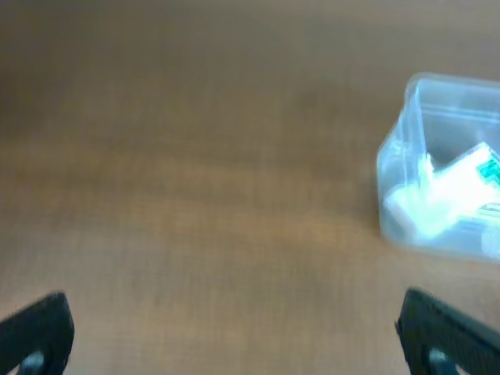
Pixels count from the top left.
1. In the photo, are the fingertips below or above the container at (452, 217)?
Below.
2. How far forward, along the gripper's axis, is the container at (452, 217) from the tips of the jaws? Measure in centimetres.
14.1 centimeters.
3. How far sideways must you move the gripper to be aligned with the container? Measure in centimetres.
Right: 15.6 centimeters.
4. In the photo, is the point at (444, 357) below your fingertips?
Yes.
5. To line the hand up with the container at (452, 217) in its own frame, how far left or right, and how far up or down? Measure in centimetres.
Right: 15.6 centimeters / down: 5.5 centimeters.
